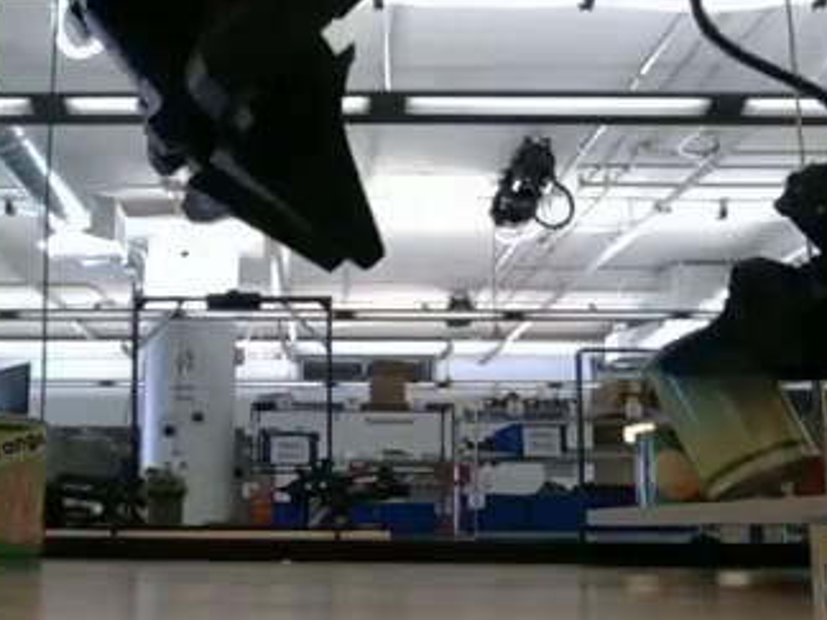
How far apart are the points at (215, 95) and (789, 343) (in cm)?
32.8
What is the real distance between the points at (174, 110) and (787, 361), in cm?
32.6
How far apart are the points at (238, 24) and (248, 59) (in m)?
0.010
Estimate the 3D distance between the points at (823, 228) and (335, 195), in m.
0.320
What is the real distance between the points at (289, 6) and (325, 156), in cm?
7.0
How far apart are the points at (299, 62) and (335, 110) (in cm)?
2.5
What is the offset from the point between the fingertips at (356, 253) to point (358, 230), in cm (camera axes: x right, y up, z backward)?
-0.2, 0.2, 3.3
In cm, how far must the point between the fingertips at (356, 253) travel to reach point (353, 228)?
3.5
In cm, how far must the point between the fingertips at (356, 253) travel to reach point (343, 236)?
3.6
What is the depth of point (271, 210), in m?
0.368
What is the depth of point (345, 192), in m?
0.312
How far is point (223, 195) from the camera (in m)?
0.365
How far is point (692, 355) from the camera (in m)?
0.505
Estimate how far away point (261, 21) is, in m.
0.239
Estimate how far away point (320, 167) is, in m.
0.306
